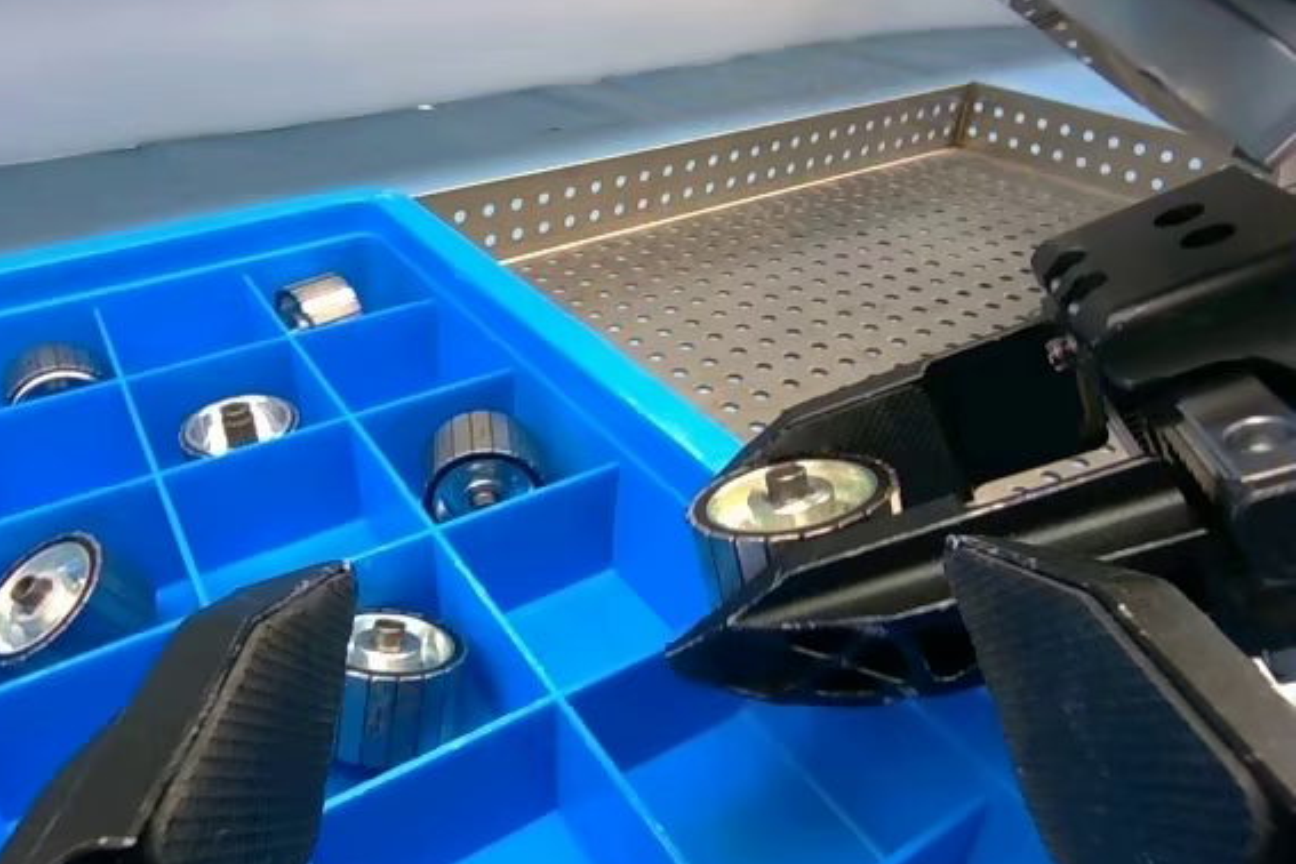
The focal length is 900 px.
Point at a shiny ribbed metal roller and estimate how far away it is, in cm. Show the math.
Position in the image: (760, 508)
Edges: (700, 549), (876, 460)
Apparent size = √((876 − 700)² + (549 − 460)²) = 197 px
True size ≈ 3.3 cm
Depth = focal length × true size / apparent size = 900 × 3.3 / 197 = 15.1 cm
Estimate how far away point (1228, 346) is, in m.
0.11
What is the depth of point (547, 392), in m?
0.25
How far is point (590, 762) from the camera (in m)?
0.16
